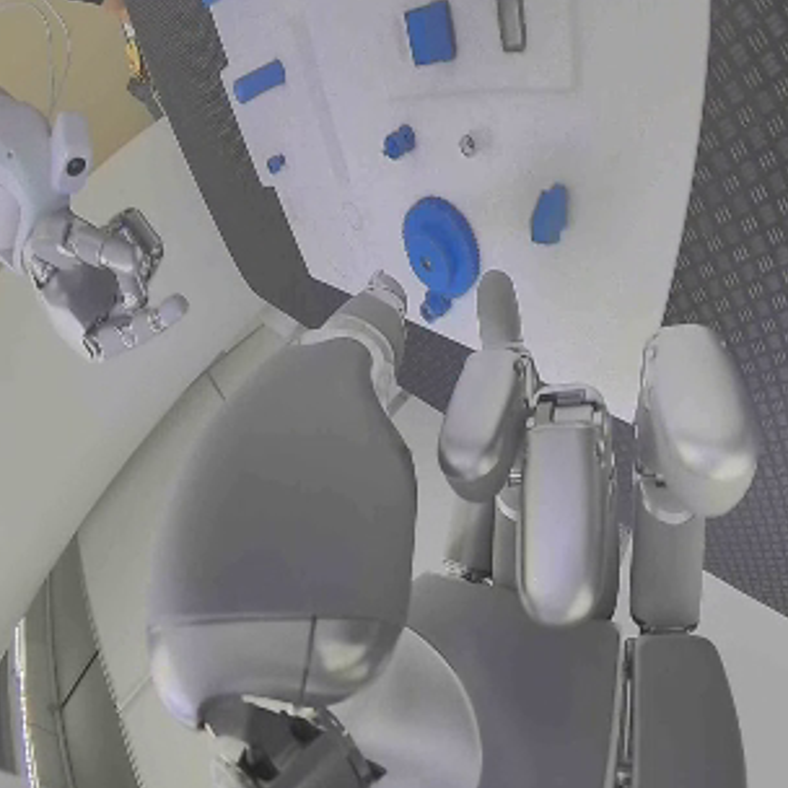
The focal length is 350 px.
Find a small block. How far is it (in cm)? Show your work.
Pixel: (431, 29)
Endpoints: (426, 5), (436, 64)
Apparent size = √((436 - 426)² + (64 - 5)²) = 60 px
Actual size ≈ 2.2 cm
Depth = focal length · actual size / apparent size = 350 · 2.2 / 60 = 12.8 cm
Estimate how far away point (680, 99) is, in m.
0.10
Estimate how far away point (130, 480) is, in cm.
112.0
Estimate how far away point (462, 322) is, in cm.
27.6
